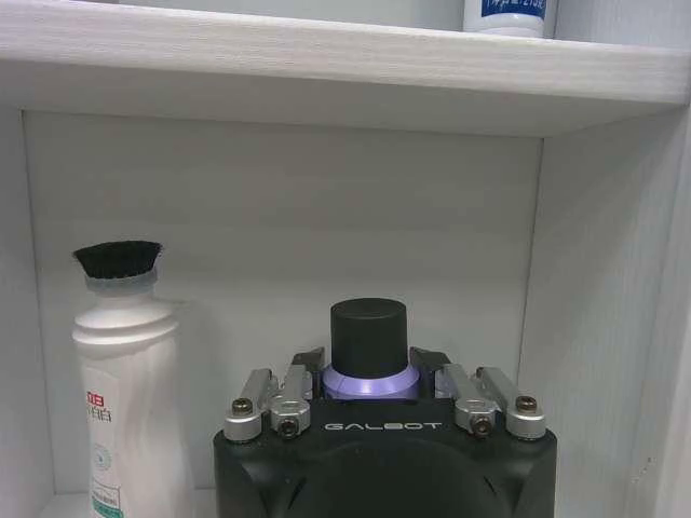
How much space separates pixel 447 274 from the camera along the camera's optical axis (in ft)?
0.796

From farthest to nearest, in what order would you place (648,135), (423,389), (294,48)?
(423,389) > (648,135) > (294,48)

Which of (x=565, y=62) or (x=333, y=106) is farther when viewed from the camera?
(x=333, y=106)

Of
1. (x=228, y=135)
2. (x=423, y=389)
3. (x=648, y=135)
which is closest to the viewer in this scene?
(x=648, y=135)

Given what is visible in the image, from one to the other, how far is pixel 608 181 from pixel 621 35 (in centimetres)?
5.9

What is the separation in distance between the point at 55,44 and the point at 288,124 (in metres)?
0.111

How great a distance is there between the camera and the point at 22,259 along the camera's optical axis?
0.204 m

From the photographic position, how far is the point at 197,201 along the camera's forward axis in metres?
0.223

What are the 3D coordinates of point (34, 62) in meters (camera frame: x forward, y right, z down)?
(0.122, -0.091, -0.059)

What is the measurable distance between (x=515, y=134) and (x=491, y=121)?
0.041 meters

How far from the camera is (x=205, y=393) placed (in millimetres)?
241

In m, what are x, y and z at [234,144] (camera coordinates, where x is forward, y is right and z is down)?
(0.220, -0.058, -0.062)

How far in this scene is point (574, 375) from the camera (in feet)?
0.651

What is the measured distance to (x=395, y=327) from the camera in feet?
0.611

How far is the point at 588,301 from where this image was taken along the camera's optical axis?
7.48 inches

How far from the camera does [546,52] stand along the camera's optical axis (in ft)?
0.435

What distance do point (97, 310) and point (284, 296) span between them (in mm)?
95

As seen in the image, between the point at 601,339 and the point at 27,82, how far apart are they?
242 mm

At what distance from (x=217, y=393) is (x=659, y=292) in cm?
21.6

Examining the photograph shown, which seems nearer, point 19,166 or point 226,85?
point 226,85

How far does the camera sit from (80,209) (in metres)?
0.217

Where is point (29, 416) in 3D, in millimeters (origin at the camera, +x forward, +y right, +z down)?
(211, -160, 76)
